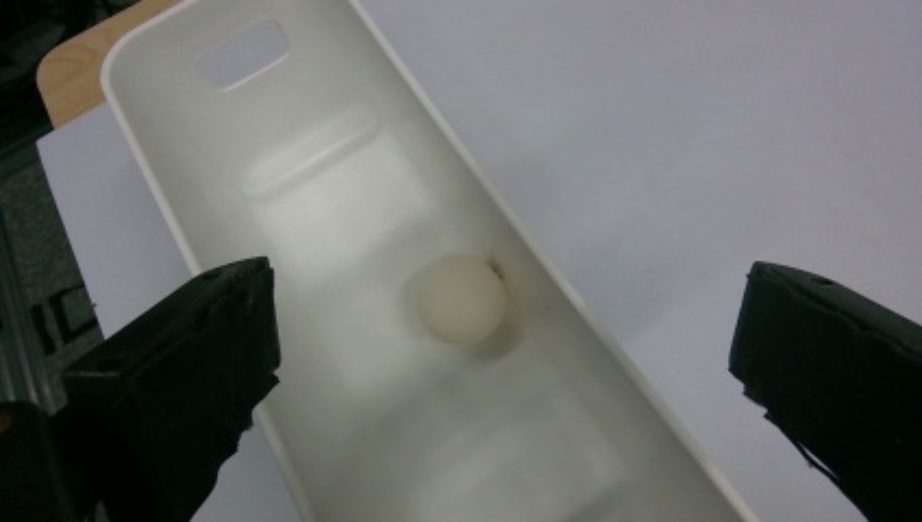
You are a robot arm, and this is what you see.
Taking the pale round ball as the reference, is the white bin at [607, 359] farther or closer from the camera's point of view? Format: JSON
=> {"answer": "closer"}
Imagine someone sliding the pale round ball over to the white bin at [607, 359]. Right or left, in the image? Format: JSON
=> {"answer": "right"}
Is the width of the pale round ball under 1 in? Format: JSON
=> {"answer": false}
